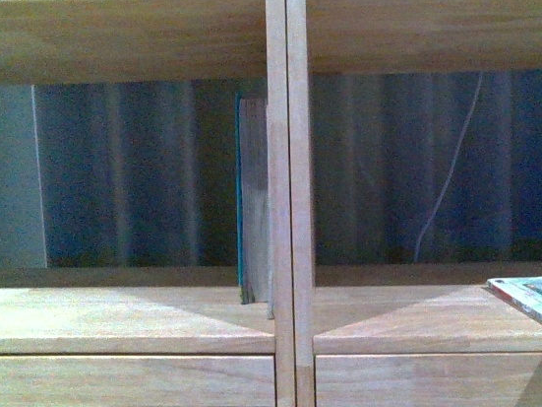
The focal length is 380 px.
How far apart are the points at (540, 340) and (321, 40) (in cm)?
36.5
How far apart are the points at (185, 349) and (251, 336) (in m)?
0.068
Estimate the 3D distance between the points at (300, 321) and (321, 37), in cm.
27.8
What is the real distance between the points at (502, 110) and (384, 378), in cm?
60.0
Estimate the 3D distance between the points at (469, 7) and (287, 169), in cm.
23.5
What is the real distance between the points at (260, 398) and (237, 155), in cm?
26.4
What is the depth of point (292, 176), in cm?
36.8
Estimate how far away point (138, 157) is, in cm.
75.1
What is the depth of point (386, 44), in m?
0.468
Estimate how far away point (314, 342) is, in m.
0.381
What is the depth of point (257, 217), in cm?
47.0
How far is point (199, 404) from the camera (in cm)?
38.5
